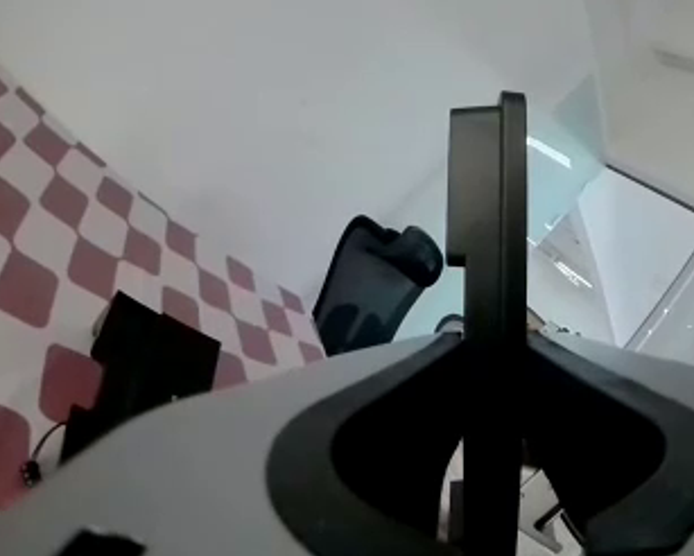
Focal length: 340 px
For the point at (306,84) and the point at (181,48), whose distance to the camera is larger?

point at (306,84)

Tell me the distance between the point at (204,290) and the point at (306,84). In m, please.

0.779

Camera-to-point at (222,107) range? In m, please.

1.038

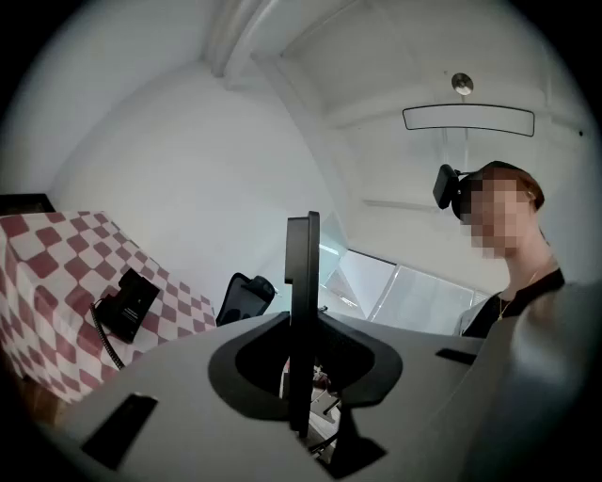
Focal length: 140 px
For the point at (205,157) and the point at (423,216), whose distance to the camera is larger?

point at (423,216)

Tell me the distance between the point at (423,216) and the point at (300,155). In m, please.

2.121

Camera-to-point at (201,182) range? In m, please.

0.989

